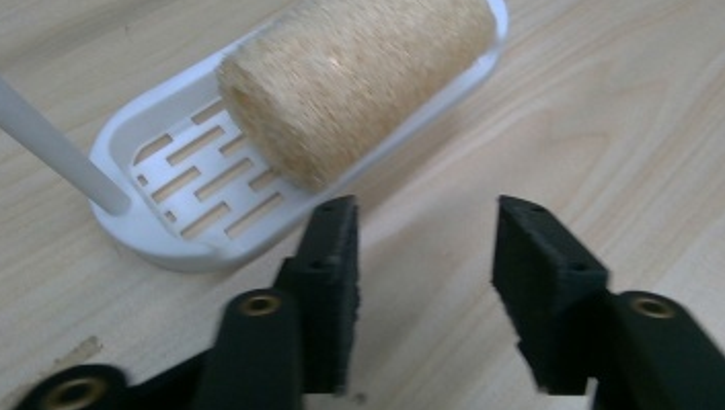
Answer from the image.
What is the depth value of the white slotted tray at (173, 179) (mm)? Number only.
157
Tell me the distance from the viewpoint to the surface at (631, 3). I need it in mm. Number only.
197
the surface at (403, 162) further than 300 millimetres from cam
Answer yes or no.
No.
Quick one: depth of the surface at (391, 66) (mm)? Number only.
134
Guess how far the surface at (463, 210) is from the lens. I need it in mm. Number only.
154
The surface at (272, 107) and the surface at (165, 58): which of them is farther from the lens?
surface at (165, 58)
